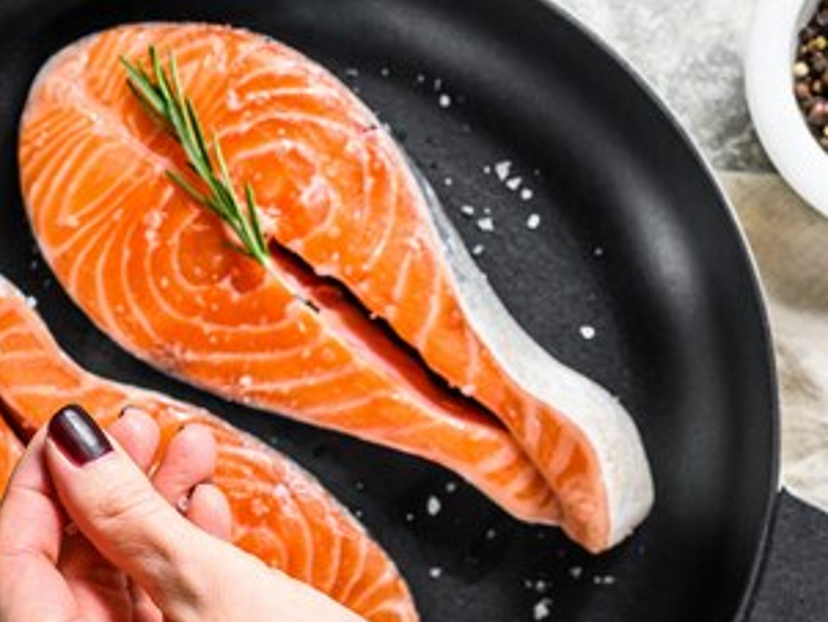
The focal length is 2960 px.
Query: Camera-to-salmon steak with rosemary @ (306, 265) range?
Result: Roughly 0.801 m.
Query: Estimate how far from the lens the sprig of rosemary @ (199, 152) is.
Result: Roughly 0.784 m.
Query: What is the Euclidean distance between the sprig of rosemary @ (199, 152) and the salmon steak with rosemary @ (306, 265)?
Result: Roughly 0.044 m.
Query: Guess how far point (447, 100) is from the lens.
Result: Roughly 0.816 m.
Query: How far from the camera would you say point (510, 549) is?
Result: Roughly 0.802 m.
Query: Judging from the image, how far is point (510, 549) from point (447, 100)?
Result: Roughly 0.124 m.
